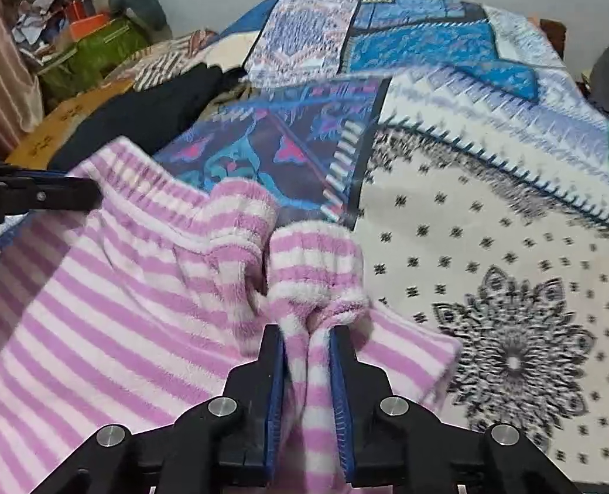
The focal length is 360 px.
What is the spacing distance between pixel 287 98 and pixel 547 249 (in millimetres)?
236

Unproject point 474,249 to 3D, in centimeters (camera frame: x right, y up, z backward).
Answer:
(9.7, -0.1, -19.2)

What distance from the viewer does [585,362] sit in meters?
0.15

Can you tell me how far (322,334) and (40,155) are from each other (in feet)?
2.70

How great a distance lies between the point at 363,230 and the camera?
21.3cm

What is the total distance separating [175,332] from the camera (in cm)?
13.6

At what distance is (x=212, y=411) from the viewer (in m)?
0.07

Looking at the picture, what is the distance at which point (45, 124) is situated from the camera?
0.78 m

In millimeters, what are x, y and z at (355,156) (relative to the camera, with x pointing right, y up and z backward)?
(33, 59, -232)

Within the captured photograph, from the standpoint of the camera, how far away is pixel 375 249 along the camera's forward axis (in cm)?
20.6

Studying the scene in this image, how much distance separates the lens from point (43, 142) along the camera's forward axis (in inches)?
26.79

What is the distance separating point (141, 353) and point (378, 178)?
16.7cm

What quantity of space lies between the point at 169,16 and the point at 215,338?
1824 millimetres

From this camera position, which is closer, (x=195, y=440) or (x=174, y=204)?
(x=195, y=440)

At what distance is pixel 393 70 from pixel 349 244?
22.0cm

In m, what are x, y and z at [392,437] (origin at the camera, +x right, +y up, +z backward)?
(0.019, -0.041, -0.069)

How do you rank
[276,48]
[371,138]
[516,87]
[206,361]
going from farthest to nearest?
[276,48]
[516,87]
[371,138]
[206,361]

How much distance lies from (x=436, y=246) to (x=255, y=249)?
115 mm

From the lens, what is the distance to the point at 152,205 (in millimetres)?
179

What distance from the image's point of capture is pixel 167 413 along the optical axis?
0.11 meters

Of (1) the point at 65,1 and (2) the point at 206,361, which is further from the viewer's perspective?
(1) the point at 65,1

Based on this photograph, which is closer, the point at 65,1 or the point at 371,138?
the point at 371,138

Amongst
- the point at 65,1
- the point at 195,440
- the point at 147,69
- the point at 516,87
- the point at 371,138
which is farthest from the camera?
the point at 65,1
